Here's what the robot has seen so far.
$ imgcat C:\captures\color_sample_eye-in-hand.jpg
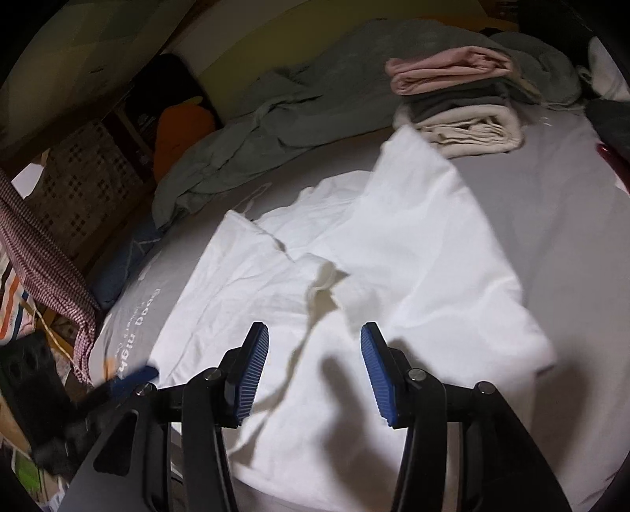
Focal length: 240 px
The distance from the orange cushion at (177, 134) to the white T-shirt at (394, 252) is 118.3cm.
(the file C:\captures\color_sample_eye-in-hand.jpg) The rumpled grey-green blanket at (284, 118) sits 56.1cm from the camera.
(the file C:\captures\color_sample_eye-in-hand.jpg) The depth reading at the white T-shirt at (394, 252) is 17.4cm.
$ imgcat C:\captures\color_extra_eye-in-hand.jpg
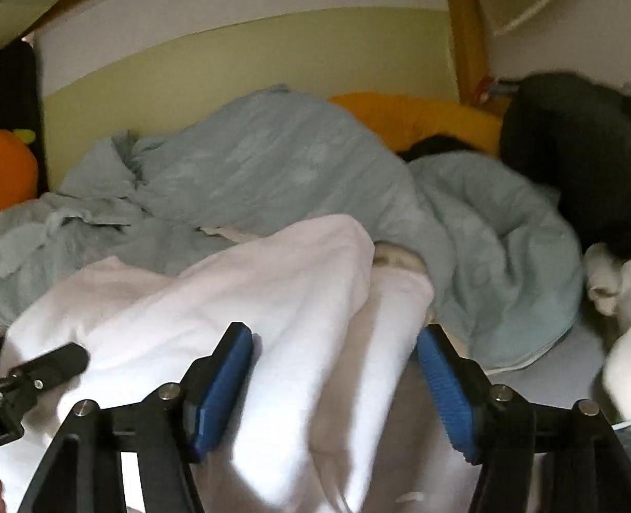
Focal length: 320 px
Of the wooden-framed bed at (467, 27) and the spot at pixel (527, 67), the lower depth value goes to the spot at pixel (527, 67).
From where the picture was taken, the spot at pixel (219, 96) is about 78.9cm away.
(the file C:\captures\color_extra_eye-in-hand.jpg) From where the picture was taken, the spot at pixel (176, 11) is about 66.6cm away.
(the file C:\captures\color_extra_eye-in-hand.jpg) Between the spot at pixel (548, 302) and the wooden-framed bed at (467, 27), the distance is 89.0cm.
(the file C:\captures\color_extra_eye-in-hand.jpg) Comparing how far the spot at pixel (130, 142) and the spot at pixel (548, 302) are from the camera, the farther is the spot at pixel (130, 142).
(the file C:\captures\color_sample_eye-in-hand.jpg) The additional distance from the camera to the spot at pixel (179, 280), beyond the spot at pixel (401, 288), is 24.9cm.
